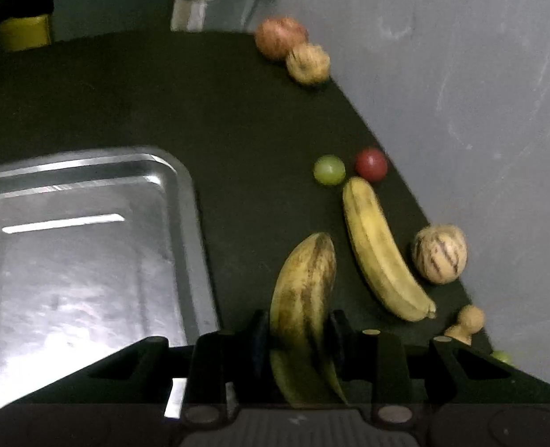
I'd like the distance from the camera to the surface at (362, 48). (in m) roughly 0.354 m
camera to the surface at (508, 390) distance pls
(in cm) roughly 5.7 cm
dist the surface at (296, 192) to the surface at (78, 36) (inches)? roughly 40.1 in
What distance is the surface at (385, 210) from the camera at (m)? roughly 0.305 m
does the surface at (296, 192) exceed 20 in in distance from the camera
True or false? false
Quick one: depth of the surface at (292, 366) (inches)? roughly 5.2 in
